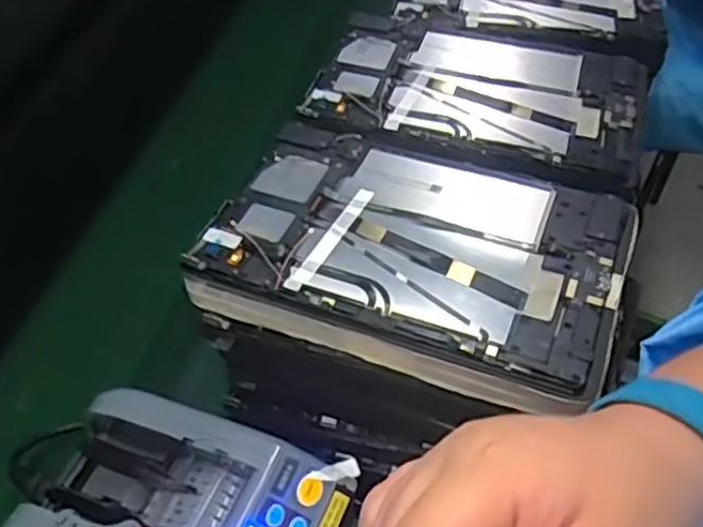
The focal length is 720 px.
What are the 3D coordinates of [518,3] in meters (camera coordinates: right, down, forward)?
(0.153, -0.237, 0.646)

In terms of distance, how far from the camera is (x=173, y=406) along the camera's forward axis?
441 millimetres

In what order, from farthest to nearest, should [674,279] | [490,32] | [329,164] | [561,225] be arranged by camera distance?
[674,279]
[490,32]
[329,164]
[561,225]

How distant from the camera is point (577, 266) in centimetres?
41.0

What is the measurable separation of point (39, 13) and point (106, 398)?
4.049ft

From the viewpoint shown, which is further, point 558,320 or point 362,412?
point 362,412

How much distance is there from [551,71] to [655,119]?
68.1 cm

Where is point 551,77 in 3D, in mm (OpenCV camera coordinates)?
(157, -146, 557)

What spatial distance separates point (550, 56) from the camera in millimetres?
577

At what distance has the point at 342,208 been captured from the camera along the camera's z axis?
1.499 feet

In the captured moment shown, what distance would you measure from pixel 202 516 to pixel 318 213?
191 mm

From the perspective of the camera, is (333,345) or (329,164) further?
(329,164)

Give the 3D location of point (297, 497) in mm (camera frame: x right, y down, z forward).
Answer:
(-30, 129, 403)

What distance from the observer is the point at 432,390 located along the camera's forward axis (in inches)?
15.79

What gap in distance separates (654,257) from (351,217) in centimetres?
142.1

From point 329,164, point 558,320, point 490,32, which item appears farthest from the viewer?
point 490,32

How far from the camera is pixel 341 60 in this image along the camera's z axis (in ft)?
1.862

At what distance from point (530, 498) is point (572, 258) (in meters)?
0.233

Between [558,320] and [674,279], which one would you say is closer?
[558,320]

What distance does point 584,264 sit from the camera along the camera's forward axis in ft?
1.347

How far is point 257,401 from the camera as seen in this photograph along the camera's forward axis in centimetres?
48.3

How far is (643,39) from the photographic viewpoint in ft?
1.987

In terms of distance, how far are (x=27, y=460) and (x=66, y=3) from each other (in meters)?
1.209
